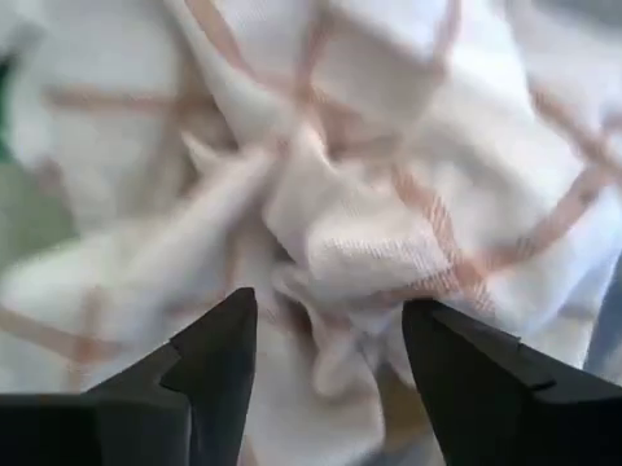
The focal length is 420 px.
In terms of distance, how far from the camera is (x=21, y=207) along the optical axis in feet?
0.773

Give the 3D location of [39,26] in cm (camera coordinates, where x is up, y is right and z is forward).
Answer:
(13.0, -17.0, 25.3)

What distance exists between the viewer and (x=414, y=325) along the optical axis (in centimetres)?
9.8

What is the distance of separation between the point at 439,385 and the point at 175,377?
5.3cm

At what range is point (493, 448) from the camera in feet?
0.226

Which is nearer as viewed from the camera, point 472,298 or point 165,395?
point 165,395

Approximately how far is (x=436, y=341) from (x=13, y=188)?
0.844 feet

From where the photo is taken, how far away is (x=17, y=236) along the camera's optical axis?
22.9 centimetres

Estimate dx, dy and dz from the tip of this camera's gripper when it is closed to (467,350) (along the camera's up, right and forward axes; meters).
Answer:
(-0.002, 0.023, -0.034)

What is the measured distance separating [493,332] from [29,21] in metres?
0.318

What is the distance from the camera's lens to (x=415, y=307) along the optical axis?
9.7 centimetres

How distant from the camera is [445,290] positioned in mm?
97

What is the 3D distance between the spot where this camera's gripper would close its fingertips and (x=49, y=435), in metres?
0.080

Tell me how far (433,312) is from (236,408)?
0.148 feet

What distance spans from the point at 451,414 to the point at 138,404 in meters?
0.063

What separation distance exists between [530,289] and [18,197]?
0.264 metres

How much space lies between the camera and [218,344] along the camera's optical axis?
7.2 centimetres

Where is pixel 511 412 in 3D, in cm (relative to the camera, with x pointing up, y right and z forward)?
(-2.7, 3.0, 6.4)

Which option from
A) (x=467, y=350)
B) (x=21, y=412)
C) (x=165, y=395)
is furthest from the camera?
(x=467, y=350)

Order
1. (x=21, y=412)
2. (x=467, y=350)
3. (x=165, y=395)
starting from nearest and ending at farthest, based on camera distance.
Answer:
(x=21, y=412) → (x=165, y=395) → (x=467, y=350)

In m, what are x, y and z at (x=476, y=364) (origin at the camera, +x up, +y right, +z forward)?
(-0.023, 0.028, 0.073)

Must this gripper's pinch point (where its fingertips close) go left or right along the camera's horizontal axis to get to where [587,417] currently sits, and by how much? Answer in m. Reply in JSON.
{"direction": "right", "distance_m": 0.027}

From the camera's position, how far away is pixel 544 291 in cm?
10.1

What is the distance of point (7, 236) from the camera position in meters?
0.228

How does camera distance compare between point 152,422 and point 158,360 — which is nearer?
point 152,422
